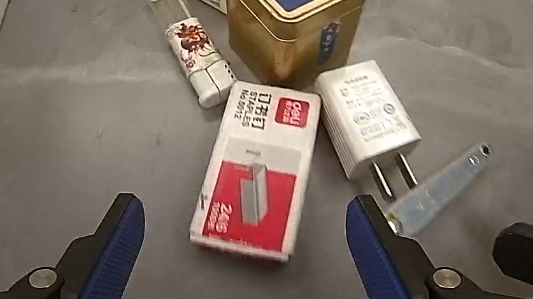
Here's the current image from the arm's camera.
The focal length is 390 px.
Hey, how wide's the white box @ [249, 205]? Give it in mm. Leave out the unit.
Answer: 37
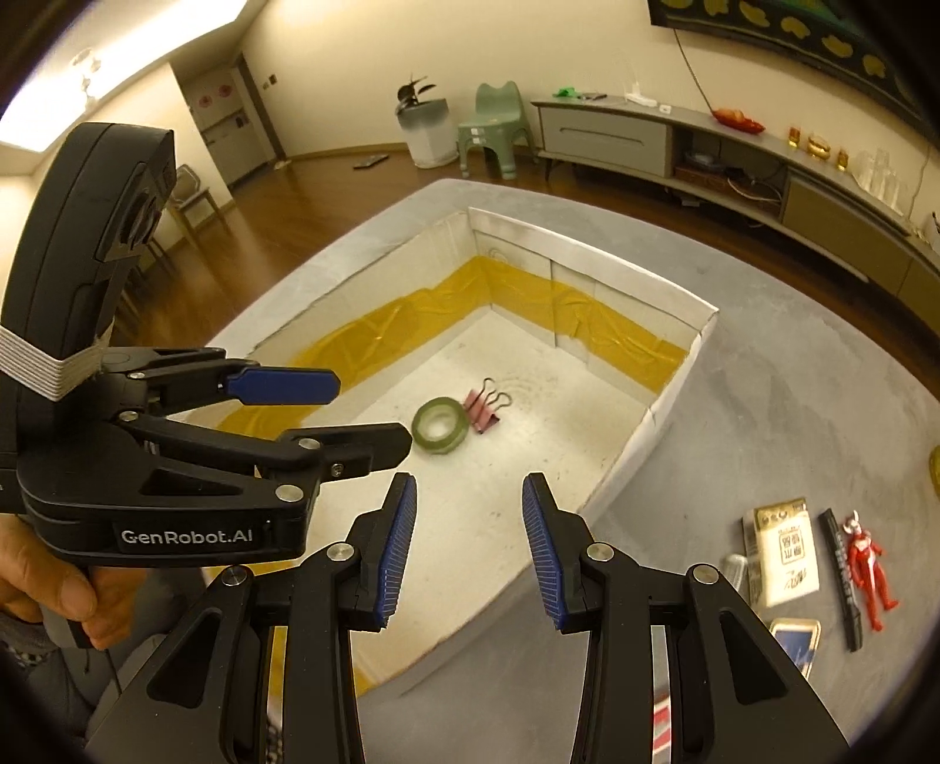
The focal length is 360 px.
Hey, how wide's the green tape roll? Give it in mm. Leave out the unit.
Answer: 47
